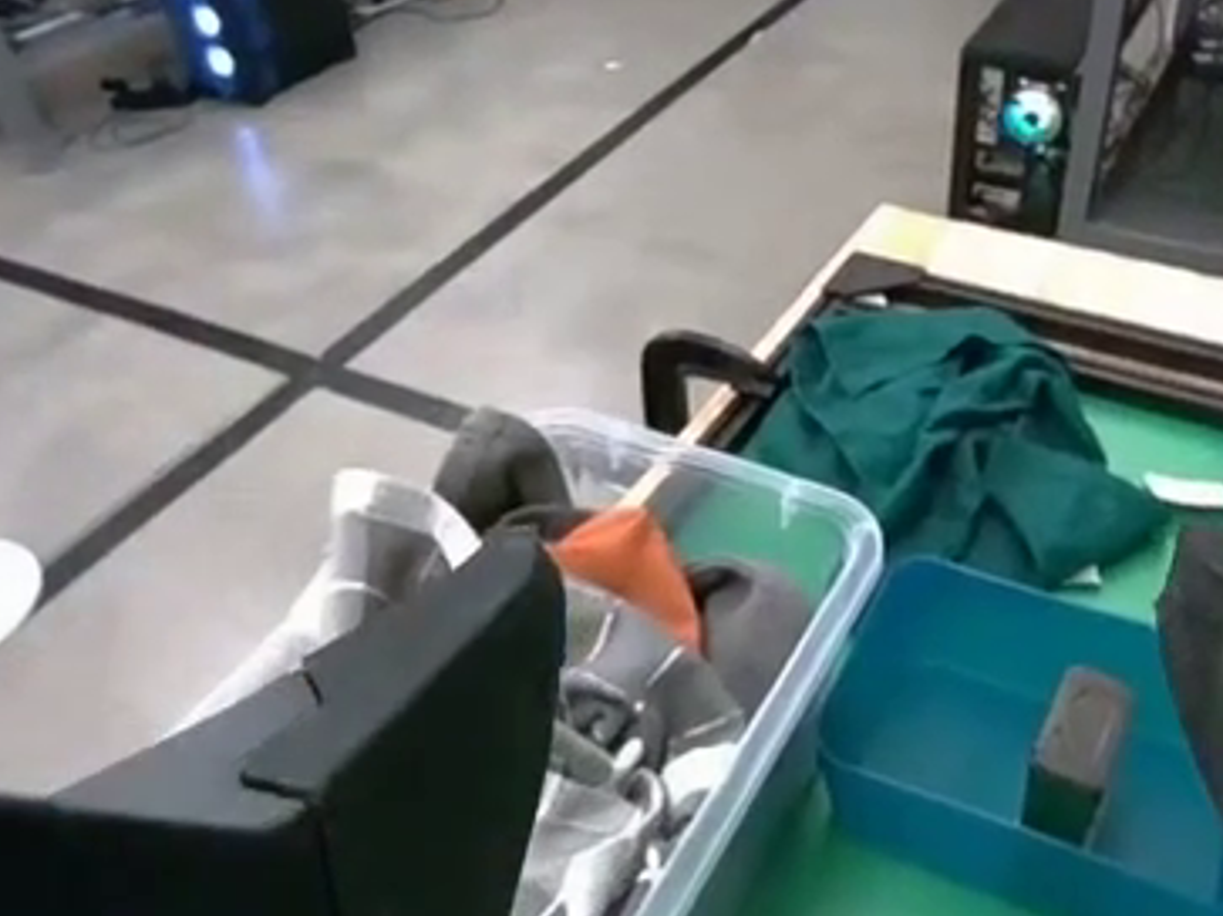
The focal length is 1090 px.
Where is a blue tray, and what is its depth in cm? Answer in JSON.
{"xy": [968, 641], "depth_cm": 55.5}
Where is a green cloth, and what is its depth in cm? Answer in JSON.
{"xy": [924, 415], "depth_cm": 66.3}
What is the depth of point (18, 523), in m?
1.92
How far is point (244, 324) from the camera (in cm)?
240.9
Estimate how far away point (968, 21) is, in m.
3.74
